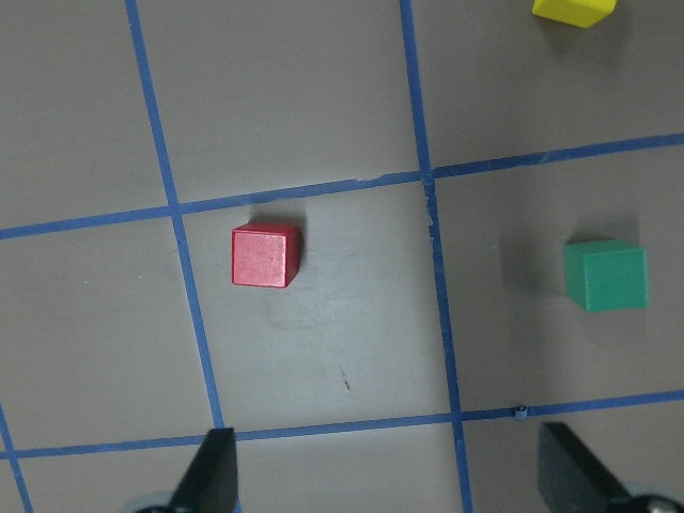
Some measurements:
Would you say the spot at 141,295 or the spot at 644,52 is farther from the camera? spot at 141,295
The spot at 426,42 or the spot at 131,487: which one is farther away from the camera? spot at 131,487
Please report the distance between the lens and the spot at 615,428. Measure in metres. 0.476
If you measured straight from the spot at 141,295 to the spot at 135,164 with a ruler, what would you get, in metres? 0.128
what depth is the spot at 135,164 at
Measure in metres. 0.465
Report the depth value at the spot at 370,350. Measure in metres. 0.482
